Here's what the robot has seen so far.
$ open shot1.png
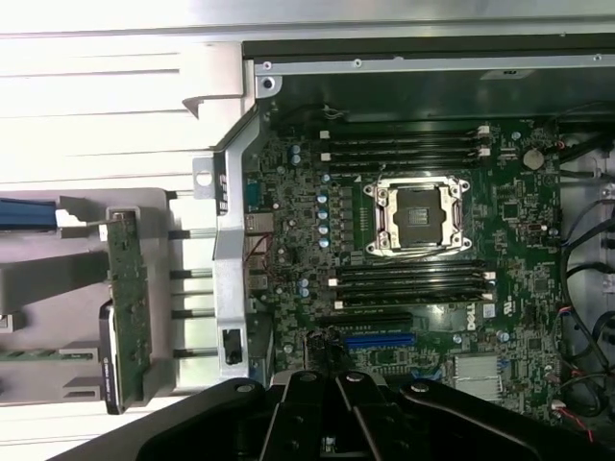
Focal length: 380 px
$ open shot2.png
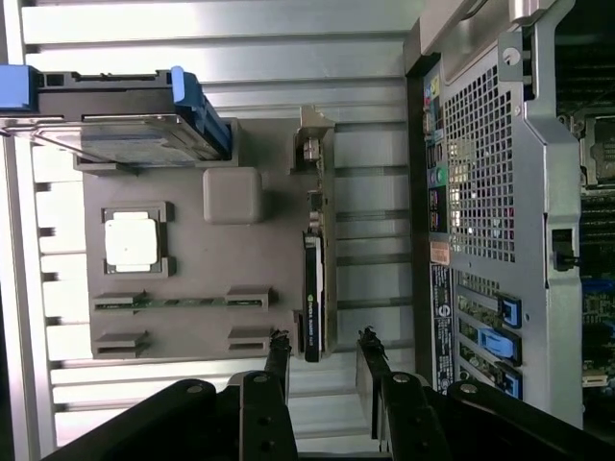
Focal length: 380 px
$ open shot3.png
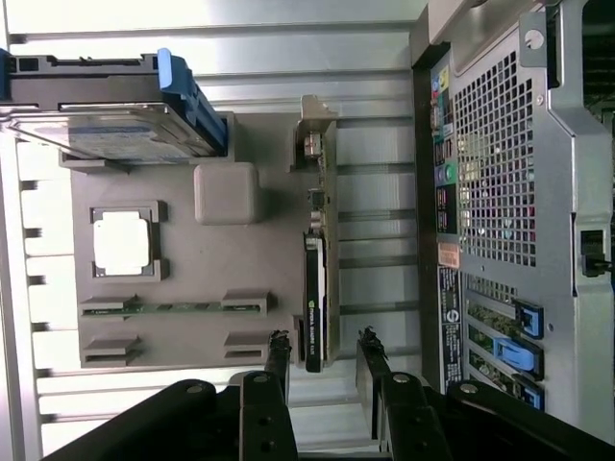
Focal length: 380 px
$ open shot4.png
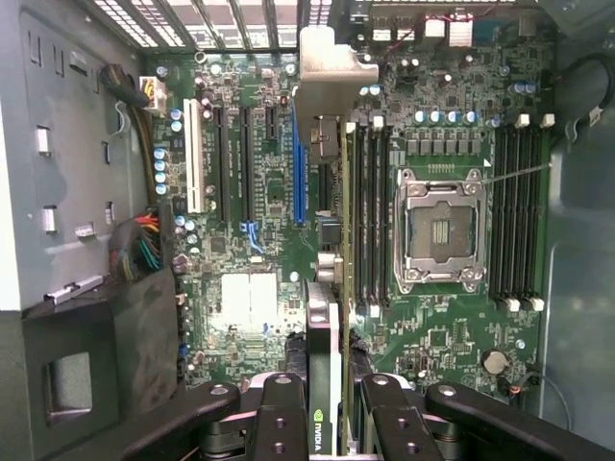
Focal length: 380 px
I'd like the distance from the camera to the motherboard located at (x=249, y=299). I'd estimate 0.310 m.
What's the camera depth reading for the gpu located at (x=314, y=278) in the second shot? 0.260 m or so.
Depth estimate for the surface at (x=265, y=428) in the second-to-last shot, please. Looks like 0.082 m.
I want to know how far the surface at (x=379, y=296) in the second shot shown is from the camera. I'd say 0.345 m.
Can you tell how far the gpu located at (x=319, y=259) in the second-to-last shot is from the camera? Looks like 0.241 m.
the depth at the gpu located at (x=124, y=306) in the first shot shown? Close to 0.307 m.
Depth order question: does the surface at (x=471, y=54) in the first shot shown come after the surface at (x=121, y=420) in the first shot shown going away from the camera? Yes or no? no
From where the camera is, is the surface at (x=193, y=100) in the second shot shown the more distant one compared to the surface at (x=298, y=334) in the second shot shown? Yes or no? no
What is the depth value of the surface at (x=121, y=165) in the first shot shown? The camera is 0.371 m from the surface at (x=121, y=165) in the first shot shown.
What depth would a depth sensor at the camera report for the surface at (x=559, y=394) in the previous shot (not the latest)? 0.170 m.
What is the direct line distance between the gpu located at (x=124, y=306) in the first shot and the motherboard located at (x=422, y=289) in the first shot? The distance is about 0.266 m.
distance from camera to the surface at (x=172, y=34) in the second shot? Estimated at 0.331 m.
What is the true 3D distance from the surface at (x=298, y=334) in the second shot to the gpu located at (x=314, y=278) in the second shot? It's about 0.056 m.
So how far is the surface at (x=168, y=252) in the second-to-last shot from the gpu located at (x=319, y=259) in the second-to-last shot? Estimated: 0.142 m.
